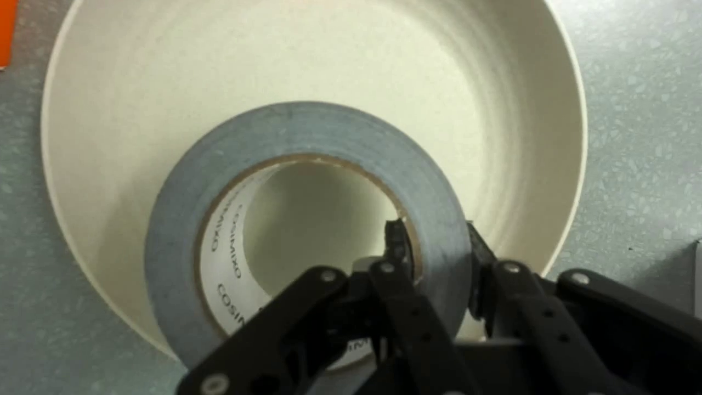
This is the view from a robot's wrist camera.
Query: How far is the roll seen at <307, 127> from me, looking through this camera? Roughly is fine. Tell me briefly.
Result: That's 14 centimeters.
